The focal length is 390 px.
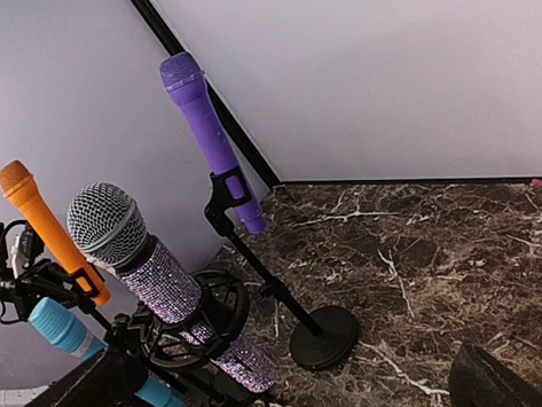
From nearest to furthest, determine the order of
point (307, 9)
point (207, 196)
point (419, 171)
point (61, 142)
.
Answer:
point (307, 9) → point (419, 171) → point (61, 142) → point (207, 196)

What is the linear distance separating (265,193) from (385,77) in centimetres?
57.8

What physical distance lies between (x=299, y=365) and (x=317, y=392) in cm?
5.7

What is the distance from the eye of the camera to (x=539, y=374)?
344 millimetres

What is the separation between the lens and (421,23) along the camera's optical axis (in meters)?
0.518

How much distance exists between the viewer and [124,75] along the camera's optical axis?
88.7 cm

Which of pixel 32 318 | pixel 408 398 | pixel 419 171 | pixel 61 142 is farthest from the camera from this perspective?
pixel 61 142

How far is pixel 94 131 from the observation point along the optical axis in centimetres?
85.3

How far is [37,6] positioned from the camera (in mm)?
735

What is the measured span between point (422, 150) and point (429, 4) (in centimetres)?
29.5

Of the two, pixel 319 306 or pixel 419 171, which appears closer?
pixel 319 306

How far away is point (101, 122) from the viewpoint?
86.1 centimetres

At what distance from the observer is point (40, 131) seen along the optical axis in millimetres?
775

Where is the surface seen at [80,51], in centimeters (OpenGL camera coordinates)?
(-45.9, 35.5, -81.5)

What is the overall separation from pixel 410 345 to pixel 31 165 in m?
0.822

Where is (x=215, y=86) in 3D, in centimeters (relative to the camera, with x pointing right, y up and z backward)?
(-14.5, 30.3, -98.8)

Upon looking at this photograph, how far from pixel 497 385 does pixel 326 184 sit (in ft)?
2.992

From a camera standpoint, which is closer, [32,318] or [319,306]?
[32,318]

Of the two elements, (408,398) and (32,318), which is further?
(408,398)

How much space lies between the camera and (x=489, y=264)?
499mm

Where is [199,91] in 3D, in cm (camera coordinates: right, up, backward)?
(-7.9, 12.2, -41.5)

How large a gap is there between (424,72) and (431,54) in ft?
0.126

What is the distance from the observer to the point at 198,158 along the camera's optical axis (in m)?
1.020
